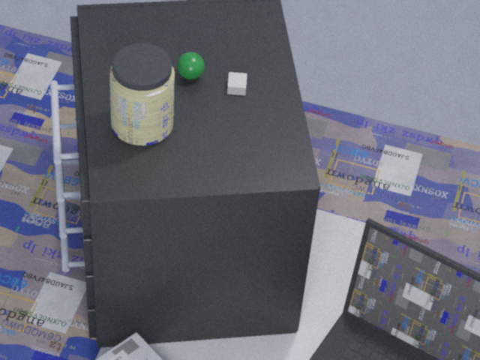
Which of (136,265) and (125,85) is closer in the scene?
(125,85)

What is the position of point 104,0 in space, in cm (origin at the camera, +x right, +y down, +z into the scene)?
(-38.2, -50.7, 376.9)

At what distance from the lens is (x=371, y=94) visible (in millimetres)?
3584

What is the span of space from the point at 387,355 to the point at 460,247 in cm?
27.1

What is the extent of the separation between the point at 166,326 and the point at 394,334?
0.358 m

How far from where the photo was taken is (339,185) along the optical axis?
2326mm

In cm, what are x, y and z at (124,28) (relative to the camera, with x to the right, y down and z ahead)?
(-17.7, -23.2, 203.8)

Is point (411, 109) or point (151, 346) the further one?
point (411, 109)

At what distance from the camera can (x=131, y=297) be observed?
6.524 ft

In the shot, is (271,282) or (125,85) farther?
(271,282)

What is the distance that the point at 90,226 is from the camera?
1.869 metres

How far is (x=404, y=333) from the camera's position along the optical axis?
208.5 cm

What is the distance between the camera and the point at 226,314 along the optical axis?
2054 millimetres

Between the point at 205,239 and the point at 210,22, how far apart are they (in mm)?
361

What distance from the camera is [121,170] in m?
1.852

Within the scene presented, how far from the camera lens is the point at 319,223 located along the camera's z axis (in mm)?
2267

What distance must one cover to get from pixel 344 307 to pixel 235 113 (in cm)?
39.5
